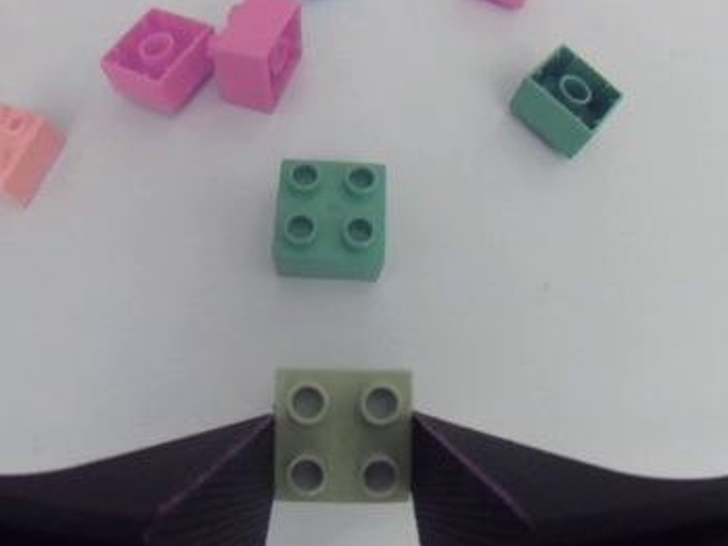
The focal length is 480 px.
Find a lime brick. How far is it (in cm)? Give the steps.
Pixel: (344, 427)
Edge pixels: (343, 371), (343, 501)
Span in the image = 501 - 371 = 130 px
True span ≈ 2.9 cm
Depth = focal length · true span / span in the image = 480 · 2.9 / 130 = 10.7 cm
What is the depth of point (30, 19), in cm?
17.1
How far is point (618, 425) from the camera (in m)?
0.142
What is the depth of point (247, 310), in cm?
14.4
